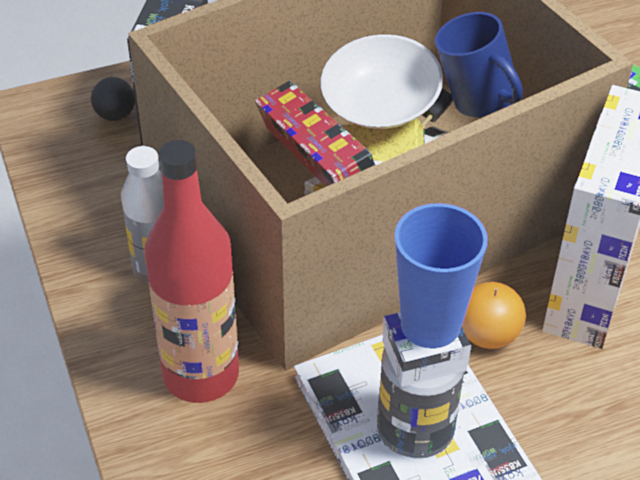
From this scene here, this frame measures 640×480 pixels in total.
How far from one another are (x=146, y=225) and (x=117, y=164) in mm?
212

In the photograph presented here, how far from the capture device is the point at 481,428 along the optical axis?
3.880 ft

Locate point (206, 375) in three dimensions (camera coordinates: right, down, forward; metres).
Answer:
(-0.108, 0.128, 1.190)

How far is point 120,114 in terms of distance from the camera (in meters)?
1.466

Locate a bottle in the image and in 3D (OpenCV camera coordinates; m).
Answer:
(191, 285), at (-0.112, 0.039, 1.090)

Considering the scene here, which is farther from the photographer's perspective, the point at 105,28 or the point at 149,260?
the point at 105,28

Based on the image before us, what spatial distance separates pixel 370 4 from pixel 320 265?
0.376 m

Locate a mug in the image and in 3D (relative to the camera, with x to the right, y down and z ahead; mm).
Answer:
[480,70], at (159, -168, 1245)

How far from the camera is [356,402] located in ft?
3.942

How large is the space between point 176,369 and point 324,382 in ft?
0.472

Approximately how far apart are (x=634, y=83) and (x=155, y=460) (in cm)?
72.9

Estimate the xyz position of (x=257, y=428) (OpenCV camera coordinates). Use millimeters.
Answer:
(-60, 180, 1202)

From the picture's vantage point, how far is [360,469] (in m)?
1.152

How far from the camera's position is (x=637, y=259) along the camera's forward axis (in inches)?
53.15

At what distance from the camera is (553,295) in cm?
123.8

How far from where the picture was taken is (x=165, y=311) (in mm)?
1126

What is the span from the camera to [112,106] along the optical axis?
4.776 feet

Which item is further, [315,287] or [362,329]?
[362,329]

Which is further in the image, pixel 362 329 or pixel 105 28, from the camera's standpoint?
pixel 105 28
